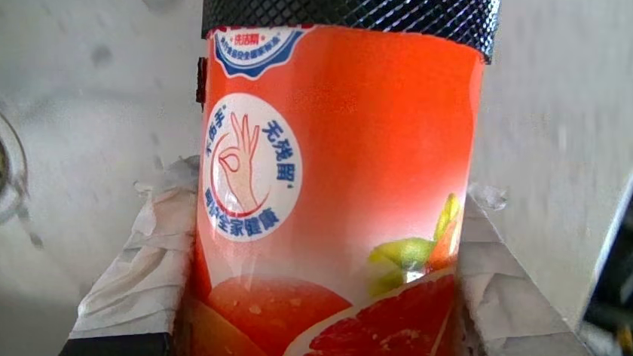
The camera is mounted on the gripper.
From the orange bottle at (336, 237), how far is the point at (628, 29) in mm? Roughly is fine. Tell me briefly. Best guess: 125 mm.
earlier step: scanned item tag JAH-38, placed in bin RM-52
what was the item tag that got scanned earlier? JAH-38
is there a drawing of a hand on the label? yes, there is
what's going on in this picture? a gripper with whitish wrapped fingers is holding an orange-red container with fruit pictures and chinese writing on it, over a grey surface.
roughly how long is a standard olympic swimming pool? 50 metres
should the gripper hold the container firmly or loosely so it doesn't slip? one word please firmly
